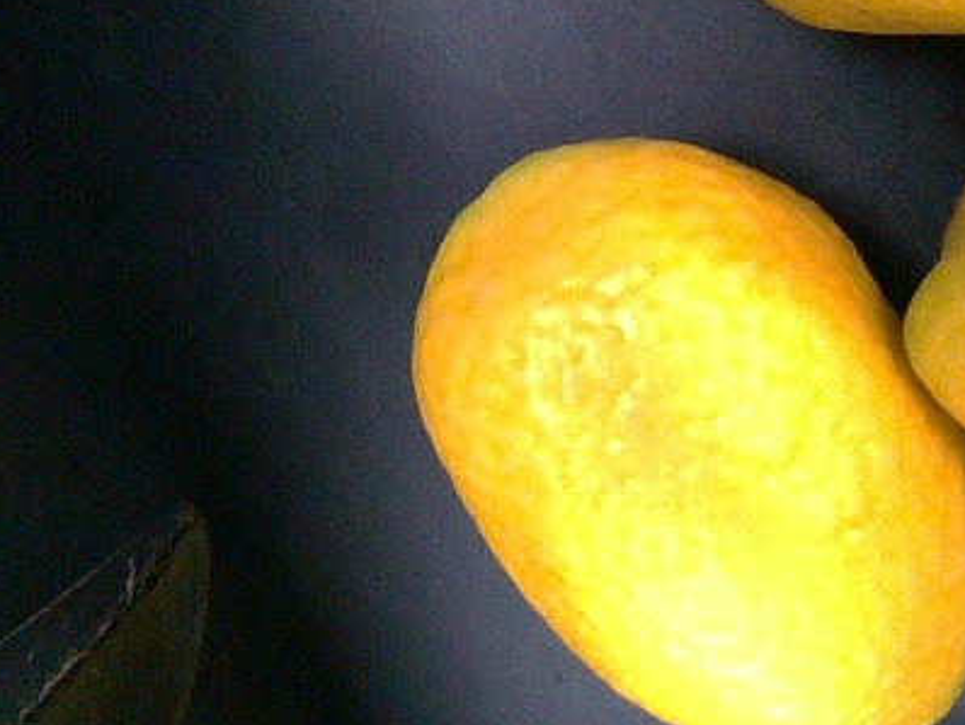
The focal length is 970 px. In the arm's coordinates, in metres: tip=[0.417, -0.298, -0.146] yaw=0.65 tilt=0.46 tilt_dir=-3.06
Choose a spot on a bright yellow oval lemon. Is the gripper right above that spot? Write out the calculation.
Bright yellow oval lemon: at (706, 442)
Going straight down, the gripper lands at: (602, 544)
Gap right in the image ~ 0.009 m
Gap up in the image ~ 0.012 m
Image right, in the arm's axes = (cos(yaw), sin(yaw)) = (cos(0.65), sin(0.65)) = (0.796, 0.605)
Image up, in the arm's axes = (-sin(yaw), cos(yaw)) = (-0.605, 0.796)
Move = gap right * image right + gap up * image up = 0.009 * (0.796, 0.605) + 0.012 * (-0.605, 0.796) = (0.000, 0.015) m
New position = tip + move = (0.417, -0.298) + (0.000, 0.015) = (0.417, -0.283) m
Distance to move = sqrt(0.000**2 + 0.015**2) = 0.015 m
Lined up (within 0.02 m)? 0.015 < 0.02, so yes
